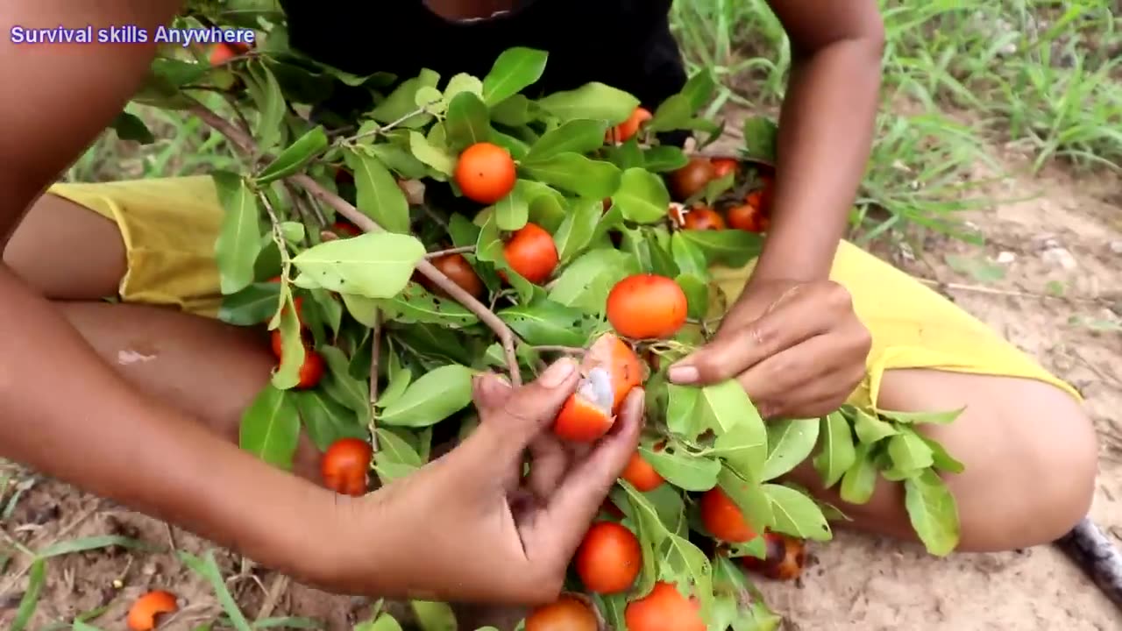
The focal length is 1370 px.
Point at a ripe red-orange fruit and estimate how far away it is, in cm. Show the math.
Position in the image: (600, 390)
Endpoints: (571, 439), (625, 343)
Size in the image = √((625 − 571)² + (439 − 343)²) = 110 px
True size ≈ 5.9 cm
Distance from the camera = focal length × true size ÷ size in the image = 1370 × 5.9 ÷ 110 = 73.5 cm
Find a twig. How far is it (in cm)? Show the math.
Position in the image: (375, 228)
Endpoints: (197, 102), (521, 374)
Size in the image = √((521 − 197)² + (374 − 102)²) = 423 px
True size ≈ 25.5 cm
Distance from the camera = focal length × true size ÷ size in the image = 1370 × 25.5 ÷ 423 = 82.6 cm
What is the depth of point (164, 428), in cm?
76.0
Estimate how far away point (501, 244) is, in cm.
82.4
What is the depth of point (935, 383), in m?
1.012
